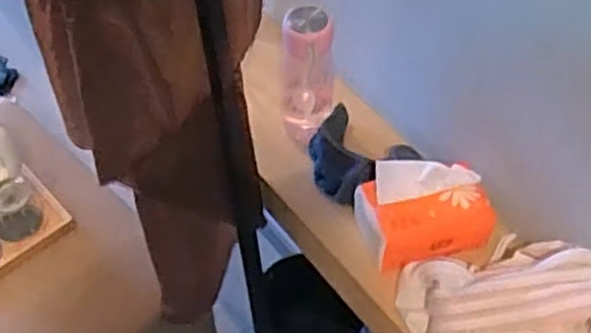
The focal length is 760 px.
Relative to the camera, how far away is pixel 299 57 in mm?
958

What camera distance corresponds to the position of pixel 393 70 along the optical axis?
3.391 ft

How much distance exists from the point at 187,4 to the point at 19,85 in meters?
1.579

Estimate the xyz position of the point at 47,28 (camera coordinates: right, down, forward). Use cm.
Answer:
(-26.7, -14.8, 79.2)

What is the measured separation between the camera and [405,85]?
1027mm

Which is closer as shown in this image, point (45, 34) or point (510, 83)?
point (45, 34)

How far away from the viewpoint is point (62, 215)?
1.267 meters

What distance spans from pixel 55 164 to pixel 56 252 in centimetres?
25.4

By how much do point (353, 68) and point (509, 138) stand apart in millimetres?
262

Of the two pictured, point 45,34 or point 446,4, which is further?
point 446,4

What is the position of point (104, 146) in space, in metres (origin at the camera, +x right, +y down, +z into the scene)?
(-0.226, -0.023, 0.879)

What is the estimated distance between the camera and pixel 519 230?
3.145 ft

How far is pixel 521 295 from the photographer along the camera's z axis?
84.2cm

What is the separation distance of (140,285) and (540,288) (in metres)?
0.593

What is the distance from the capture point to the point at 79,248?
1214 mm

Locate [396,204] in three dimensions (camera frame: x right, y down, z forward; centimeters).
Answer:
(11.8, 4.5, 90.6)

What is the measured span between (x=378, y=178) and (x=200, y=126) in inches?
8.84

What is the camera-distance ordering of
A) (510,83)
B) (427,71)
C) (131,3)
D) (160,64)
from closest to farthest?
(131,3) → (160,64) → (510,83) → (427,71)

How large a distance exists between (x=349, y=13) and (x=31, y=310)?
662 millimetres

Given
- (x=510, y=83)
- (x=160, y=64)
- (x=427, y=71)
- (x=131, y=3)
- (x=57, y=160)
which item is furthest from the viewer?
(x=57, y=160)

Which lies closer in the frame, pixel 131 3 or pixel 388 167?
pixel 131 3

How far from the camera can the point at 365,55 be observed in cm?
106.6

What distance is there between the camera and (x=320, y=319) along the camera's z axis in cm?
145.9
